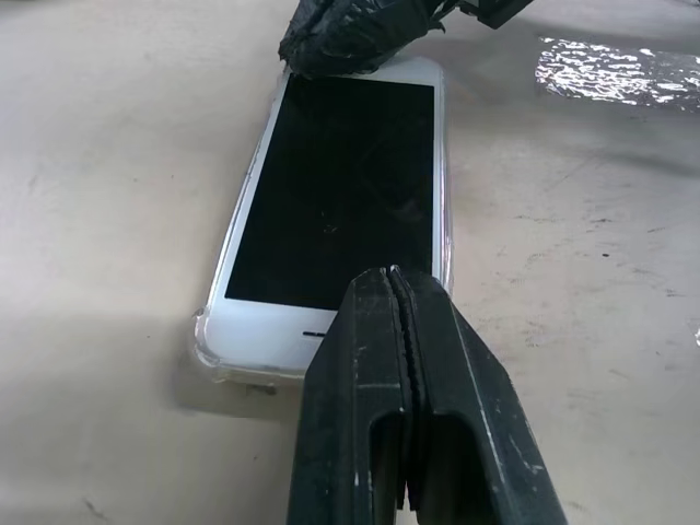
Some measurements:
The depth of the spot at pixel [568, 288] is 5in.
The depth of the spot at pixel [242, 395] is 4in.
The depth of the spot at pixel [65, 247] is 5in.
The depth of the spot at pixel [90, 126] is 6in.
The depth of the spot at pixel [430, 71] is 7in.
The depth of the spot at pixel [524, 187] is 6in.
